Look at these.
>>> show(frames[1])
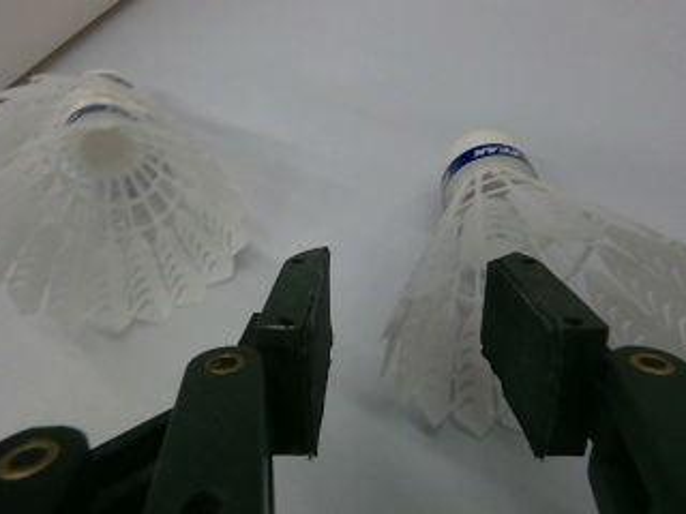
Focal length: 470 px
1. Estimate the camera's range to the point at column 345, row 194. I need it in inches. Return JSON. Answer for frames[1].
{"answer_in": 6.2}
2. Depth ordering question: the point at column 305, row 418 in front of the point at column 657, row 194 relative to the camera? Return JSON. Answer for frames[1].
{"answer": true}
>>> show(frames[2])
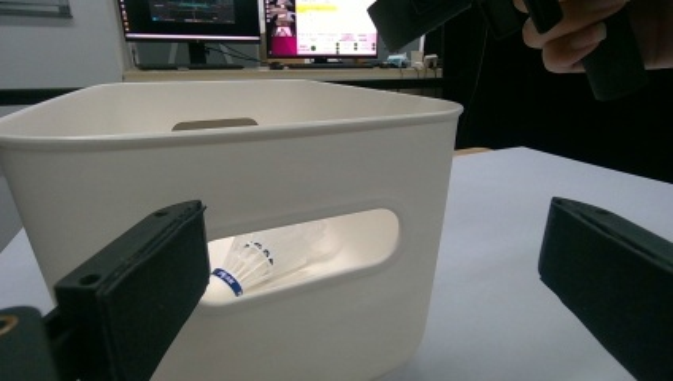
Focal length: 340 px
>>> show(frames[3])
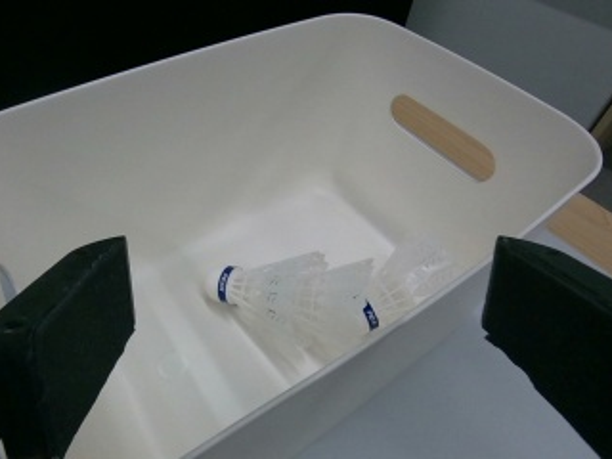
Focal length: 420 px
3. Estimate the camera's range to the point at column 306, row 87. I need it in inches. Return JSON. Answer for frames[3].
{"answer_in": 11.4}
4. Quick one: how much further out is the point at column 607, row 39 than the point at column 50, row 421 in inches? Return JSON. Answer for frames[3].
{"answer_in": 42.9}
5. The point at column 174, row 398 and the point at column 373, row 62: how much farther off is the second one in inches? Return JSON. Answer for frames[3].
{"answer_in": 1.6}
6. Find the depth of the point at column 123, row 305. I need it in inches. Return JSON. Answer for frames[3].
{"answer_in": 3.3}
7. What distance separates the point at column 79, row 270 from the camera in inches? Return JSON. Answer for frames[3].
{"answer_in": 2.8}
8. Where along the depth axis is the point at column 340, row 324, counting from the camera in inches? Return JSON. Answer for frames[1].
{"answer_in": 5.2}
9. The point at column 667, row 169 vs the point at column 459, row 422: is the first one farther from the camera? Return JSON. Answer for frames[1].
{"answer": true}
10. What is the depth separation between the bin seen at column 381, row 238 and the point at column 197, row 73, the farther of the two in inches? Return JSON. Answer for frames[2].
{"answer_in": 43.0}
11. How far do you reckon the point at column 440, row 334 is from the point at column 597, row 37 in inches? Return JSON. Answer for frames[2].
{"answer_in": 7.5}
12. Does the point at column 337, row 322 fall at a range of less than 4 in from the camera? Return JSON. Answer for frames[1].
{"answer": false}
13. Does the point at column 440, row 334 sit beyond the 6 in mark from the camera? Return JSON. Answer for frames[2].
{"answer": true}
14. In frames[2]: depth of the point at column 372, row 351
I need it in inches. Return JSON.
{"answer_in": 6.8}
